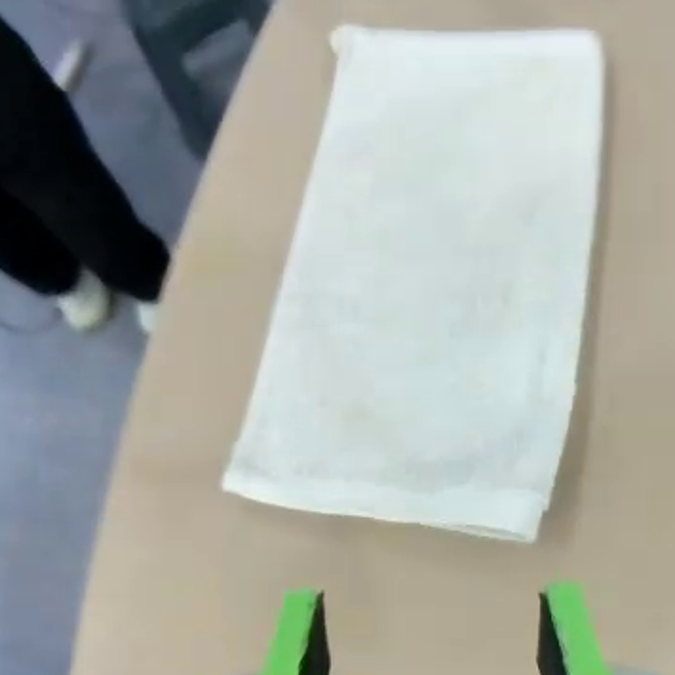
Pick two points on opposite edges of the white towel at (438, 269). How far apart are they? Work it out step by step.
Actual span: about 18.7 cm
Endpoints: (293, 242), (585, 297)
Apparent span = sqrt((585 - 293)^2 + (297 - 242)^2) = 297 px
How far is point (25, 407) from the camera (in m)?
1.443
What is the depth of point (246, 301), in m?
0.422
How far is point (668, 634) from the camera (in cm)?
34.9
